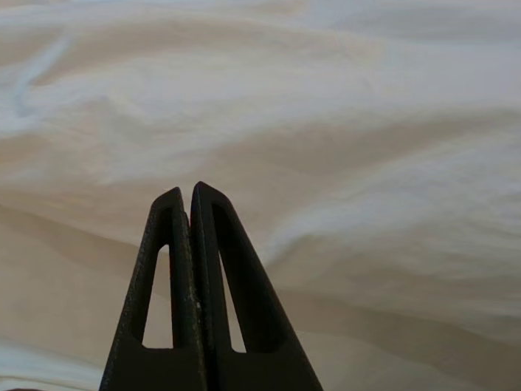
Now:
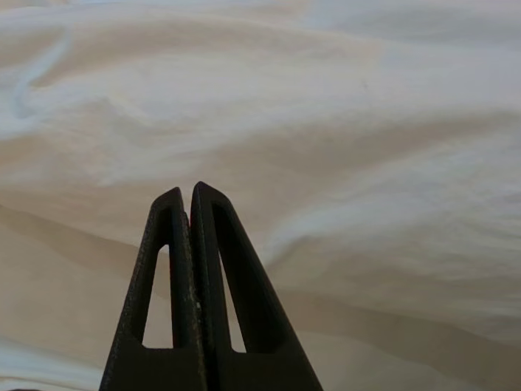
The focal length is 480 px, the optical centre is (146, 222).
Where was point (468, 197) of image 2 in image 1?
[470, 196]
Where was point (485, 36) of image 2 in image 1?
[487, 34]
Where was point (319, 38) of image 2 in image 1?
[320, 36]
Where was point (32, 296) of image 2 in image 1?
[32, 296]
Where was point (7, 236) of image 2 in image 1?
[6, 236]
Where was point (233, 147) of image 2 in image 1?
[234, 146]
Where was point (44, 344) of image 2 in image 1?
[44, 343]
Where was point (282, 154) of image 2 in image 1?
[282, 153]
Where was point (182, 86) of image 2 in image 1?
[182, 84]
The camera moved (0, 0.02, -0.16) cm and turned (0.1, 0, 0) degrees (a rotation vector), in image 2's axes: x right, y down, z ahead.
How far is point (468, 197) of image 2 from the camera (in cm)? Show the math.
In image 1: (470, 196)
Lens distortion: small
Corrected for the turn = (470, 196) rotated by (-0.1, 0, 0) degrees = (470, 197)
Parallax in x = 470 − 468 = 2 px, too small to triangulate
Estimated depth ≈ 27.3 cm
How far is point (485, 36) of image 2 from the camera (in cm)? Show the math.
In image 1: (487, 34)
Lens distortion: small
Corrected for the turn = (487, 34) rotated by (-0.1, 0, 0) degrees = (487, 35)
Parallax in x = 487 − 485 = 2 px, too small to triangulate
Estimated depth ≈ 31.8 cm
